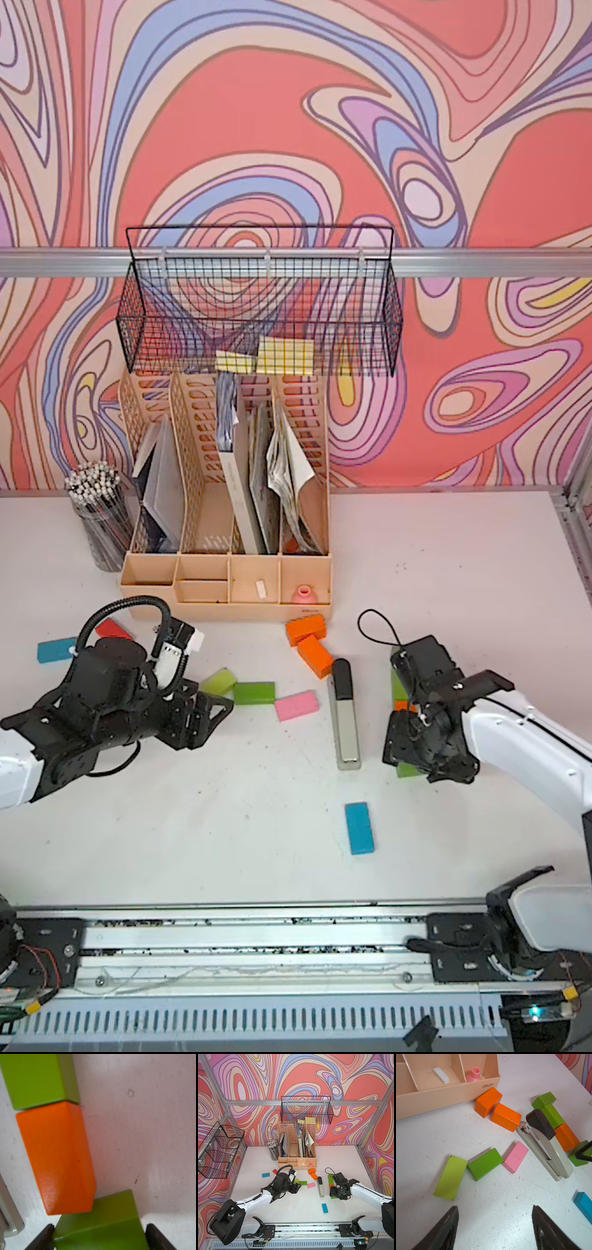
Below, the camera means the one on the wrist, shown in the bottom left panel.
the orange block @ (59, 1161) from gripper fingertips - 5.9 cm
